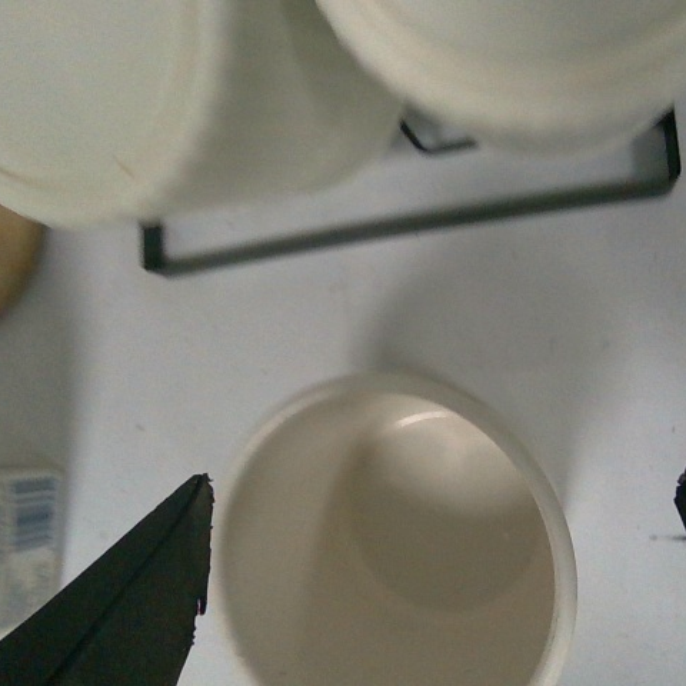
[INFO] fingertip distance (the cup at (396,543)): 5.0 inches.
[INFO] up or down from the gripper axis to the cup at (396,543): Down.
